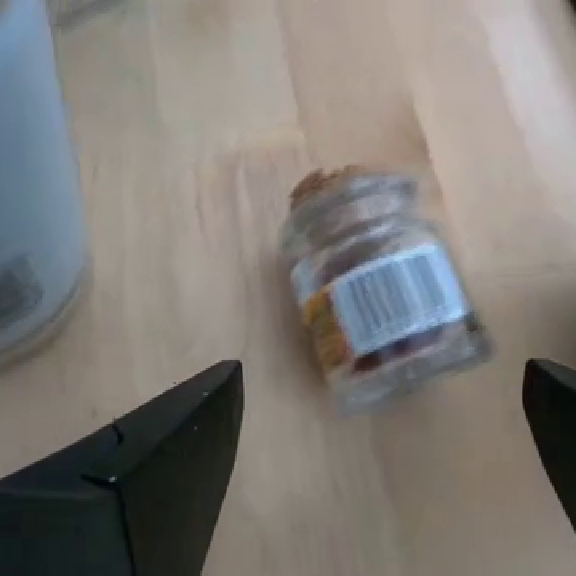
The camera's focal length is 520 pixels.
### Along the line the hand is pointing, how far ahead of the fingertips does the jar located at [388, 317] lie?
0.012 meters.

